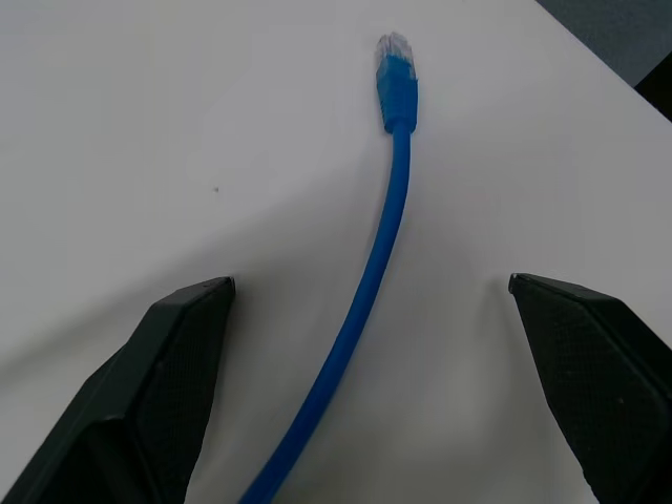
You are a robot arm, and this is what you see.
pixel x=416, y=116 vs pixel x=375, y=416 closest: pixel x=375, y=416
pixel x=302, y=233 range from camera (m): 0.11
pixel x=381, y=261 camera range (m): 0.10
